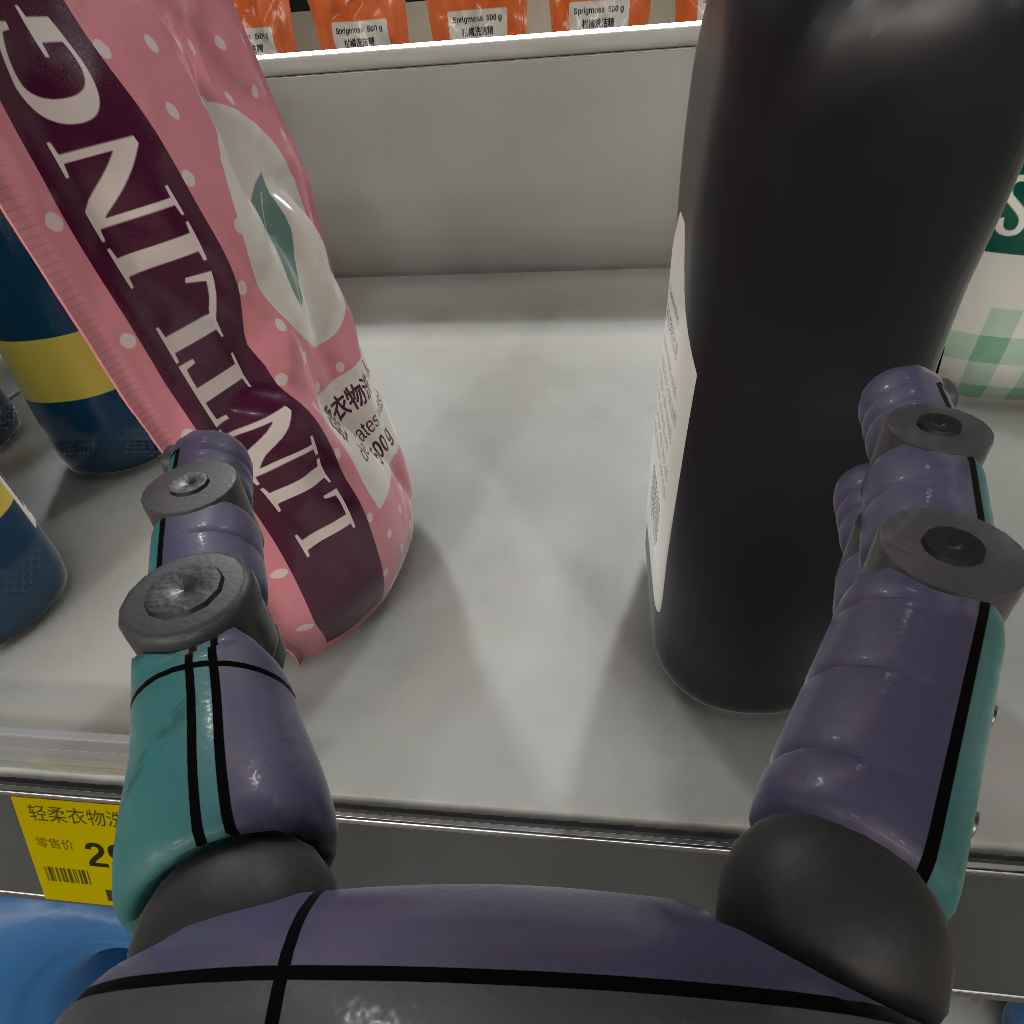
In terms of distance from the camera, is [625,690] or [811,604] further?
[625,690]

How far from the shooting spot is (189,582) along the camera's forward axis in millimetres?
67

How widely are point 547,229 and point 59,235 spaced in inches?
18.08

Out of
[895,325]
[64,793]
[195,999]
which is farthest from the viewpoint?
[64,793]

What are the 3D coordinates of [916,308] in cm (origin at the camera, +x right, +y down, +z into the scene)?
(7.7, -3.9, 12.0)

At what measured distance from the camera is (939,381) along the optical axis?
81 mm

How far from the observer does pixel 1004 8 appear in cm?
8.9

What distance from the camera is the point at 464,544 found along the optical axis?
27.2cm

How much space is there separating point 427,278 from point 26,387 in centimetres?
33.3

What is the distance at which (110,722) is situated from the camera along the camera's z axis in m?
0.212

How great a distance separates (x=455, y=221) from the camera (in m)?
0.538

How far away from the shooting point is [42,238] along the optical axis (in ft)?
0.423

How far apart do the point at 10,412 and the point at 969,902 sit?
48.9 centimetres

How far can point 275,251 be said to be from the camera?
0.185 m

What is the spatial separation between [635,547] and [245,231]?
0.590 ft

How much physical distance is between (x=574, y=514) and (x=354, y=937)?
10.00 inches

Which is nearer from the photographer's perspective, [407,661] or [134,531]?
[407,661]

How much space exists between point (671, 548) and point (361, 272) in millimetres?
494

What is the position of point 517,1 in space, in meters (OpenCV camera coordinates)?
(0.007, -0.630, 0.776)

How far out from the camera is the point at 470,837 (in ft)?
0.585

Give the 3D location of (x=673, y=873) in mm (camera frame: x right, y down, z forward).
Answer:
(45, 100, 173)

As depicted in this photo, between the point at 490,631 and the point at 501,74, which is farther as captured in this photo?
the point at 501,74

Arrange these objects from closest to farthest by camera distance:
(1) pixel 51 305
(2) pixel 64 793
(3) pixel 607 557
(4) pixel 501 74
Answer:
(2) pixel 64 793 < (3) pixel 607 557 < (1) pixel 51 305 < (4) pixel 501 74
